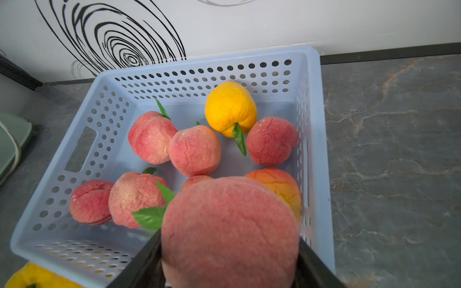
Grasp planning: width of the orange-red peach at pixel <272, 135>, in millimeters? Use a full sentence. The physical width of the orange-red peach at pixel <272, 135> comes out to 51 millimeters.
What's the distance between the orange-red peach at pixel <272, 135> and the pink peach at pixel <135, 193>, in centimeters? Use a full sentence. Between the orange-red peach at pixel <272, 135> and the pink peach at pixel <135, 193>, the distance is 17.5 centimeters.
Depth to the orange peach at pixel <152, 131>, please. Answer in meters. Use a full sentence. From where the picture was taken, the orange peach at pixel <152, 131> is about 0.220 meters away.
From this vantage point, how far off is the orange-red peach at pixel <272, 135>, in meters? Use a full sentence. The camera sees the orange-red peach at pixel <272, 135> at a depth of 0.175 meters.
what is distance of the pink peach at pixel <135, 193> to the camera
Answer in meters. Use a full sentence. Measured from the camera, the pink peach at pixel <135, 193> is 0.197 meters away.
